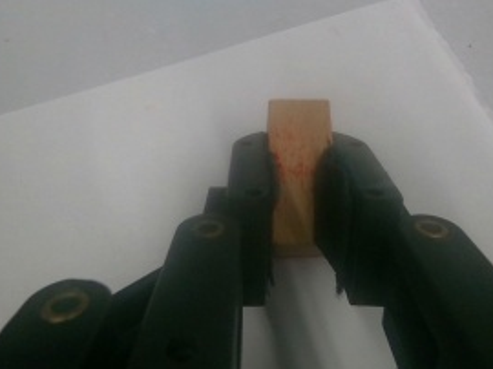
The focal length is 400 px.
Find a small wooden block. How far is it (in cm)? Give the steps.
Location: (298, 158)
Edges: (299, 99), (299, 256)
Apparent size = 256 - 99 = 157 px
Actual size ≈ 3.7 cm
Depth = focal length · actual size / apparent size = 400 · 3.7 / 157 = 9.4 cm
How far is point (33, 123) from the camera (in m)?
0.116
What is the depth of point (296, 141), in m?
0.095
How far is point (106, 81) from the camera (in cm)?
12.2
